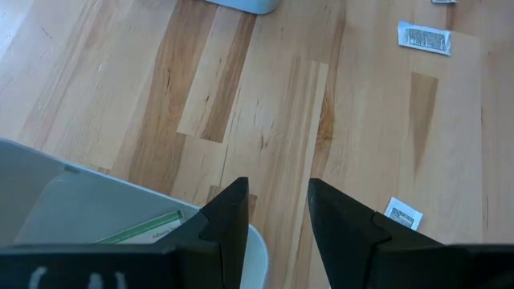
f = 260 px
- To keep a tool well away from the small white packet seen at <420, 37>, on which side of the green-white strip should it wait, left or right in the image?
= left
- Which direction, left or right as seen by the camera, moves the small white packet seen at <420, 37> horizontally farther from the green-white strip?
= right
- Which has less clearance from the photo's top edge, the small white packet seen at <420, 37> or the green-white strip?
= the small white packet
